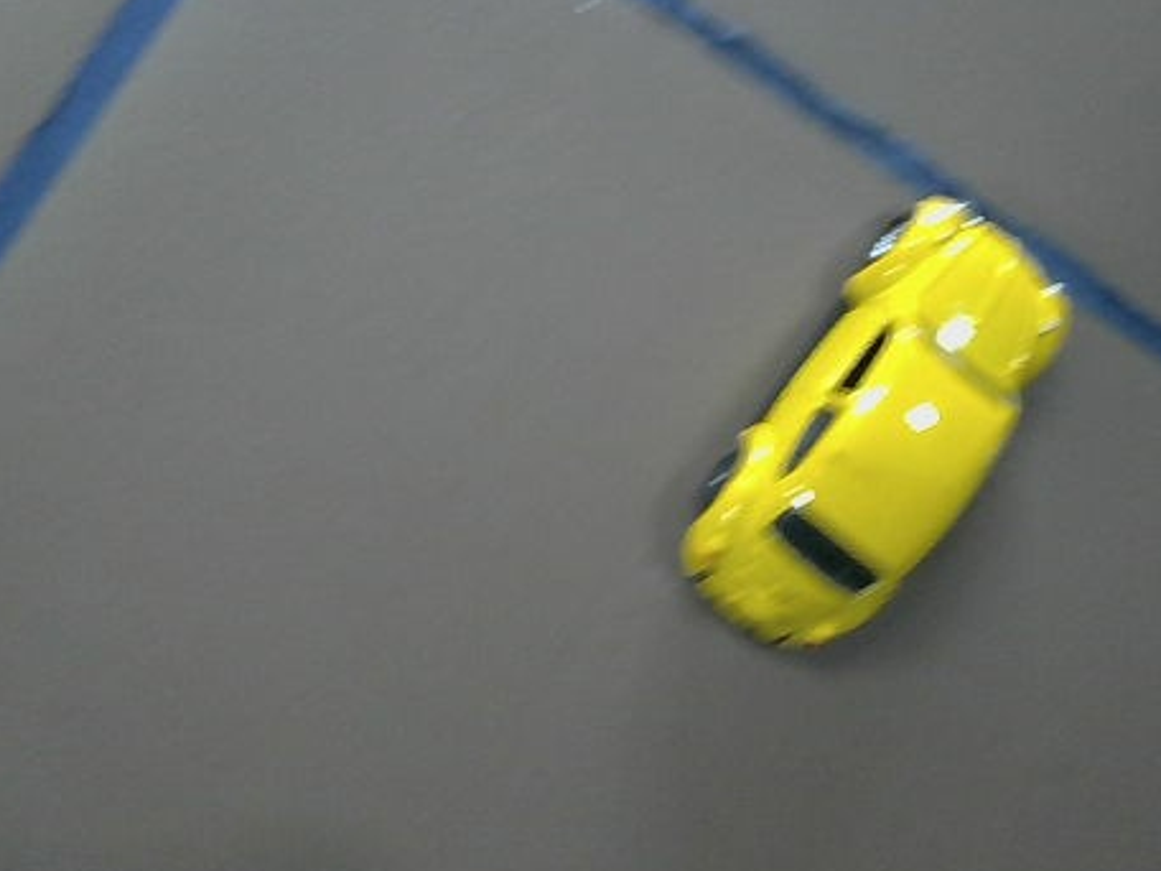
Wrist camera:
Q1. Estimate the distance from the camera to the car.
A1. approximately 252 mm

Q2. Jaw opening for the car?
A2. approximately 47 mm

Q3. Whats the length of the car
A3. approximately 108 mm

